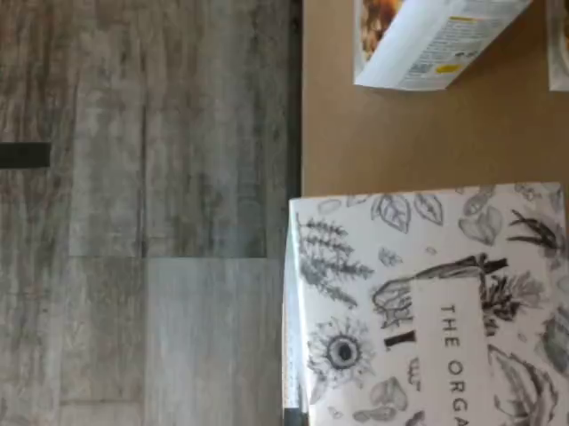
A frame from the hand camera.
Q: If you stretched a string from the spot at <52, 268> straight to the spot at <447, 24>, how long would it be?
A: I'd say 290 millimetres.
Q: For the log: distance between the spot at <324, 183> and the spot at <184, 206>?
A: Close to 115 millimetres.
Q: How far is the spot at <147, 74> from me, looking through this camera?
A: Estimated at 396 millimetres.
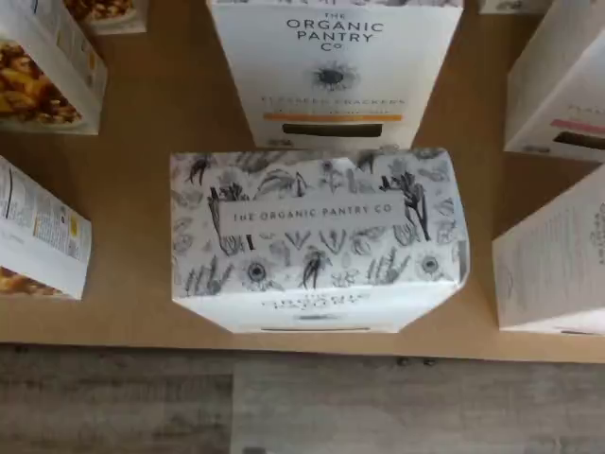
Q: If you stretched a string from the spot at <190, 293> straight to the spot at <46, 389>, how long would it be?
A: I'd say 308 millimetres.
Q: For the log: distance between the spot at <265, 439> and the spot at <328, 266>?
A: Close to 276 millimetres.
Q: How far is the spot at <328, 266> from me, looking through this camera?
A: Estimated at 233 millimetres.
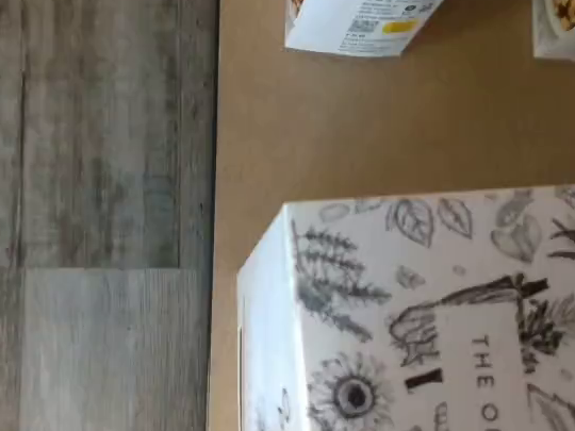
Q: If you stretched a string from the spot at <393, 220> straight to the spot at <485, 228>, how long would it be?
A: I'd say 17 millimetres.
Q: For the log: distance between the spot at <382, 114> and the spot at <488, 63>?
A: Close to 61 millimetres.
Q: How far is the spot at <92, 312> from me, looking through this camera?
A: Estimated at 353 millimetres.
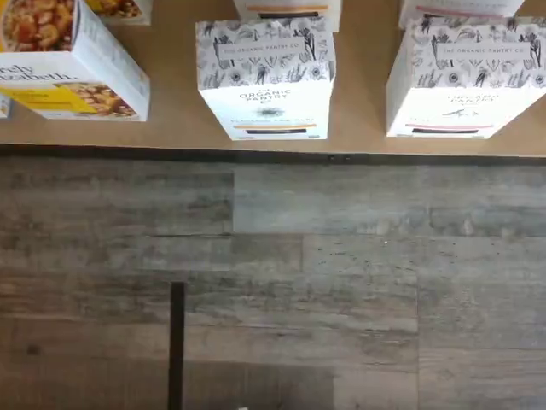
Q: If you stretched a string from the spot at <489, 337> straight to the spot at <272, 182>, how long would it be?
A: I'd say 345 millimetres.
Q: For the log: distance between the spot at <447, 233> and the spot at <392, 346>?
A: Close to 163 millimetres.
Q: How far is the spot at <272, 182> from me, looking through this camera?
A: Estimated at 707 millimetres.
